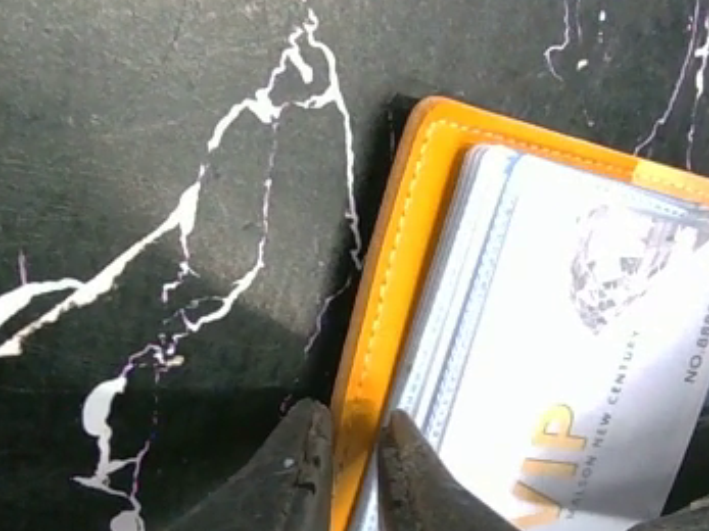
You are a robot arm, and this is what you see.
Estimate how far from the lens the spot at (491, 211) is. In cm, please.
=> approx. 14.2cm
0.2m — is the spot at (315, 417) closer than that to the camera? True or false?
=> true
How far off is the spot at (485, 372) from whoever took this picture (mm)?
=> approx. 150mm
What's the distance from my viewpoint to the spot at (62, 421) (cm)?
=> approx. 13.0cm
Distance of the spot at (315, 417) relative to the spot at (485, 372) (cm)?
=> approx. 3.2cm
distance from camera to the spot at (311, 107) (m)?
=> approx. 0.137m
